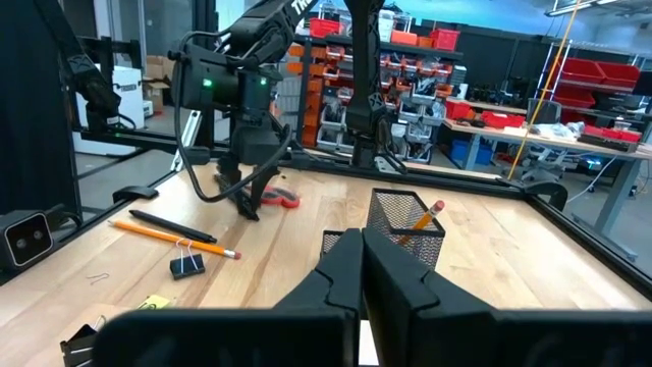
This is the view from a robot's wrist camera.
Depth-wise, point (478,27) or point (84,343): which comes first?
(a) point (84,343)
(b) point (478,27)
a
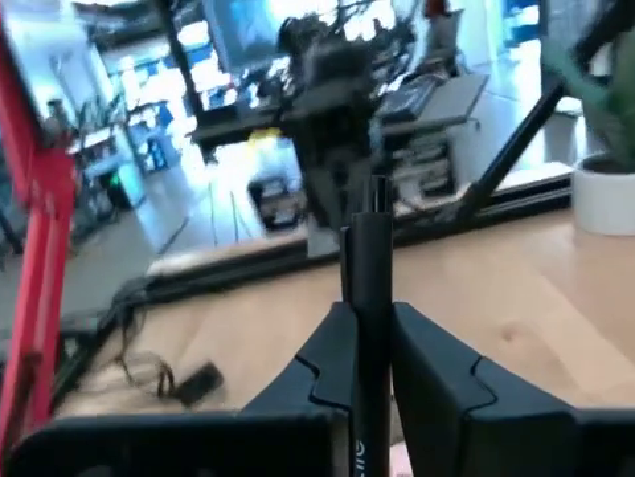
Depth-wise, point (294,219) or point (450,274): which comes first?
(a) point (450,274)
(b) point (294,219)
b
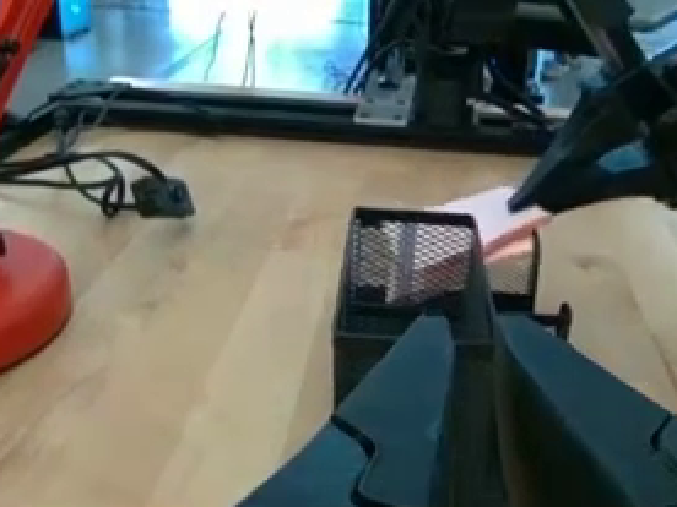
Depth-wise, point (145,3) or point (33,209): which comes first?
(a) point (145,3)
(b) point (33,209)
b
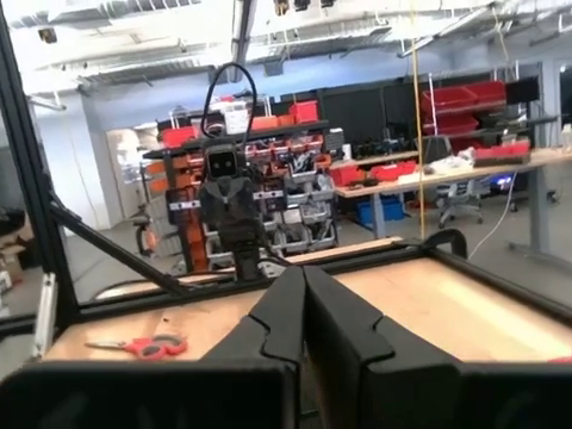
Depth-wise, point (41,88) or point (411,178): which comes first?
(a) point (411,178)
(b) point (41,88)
a
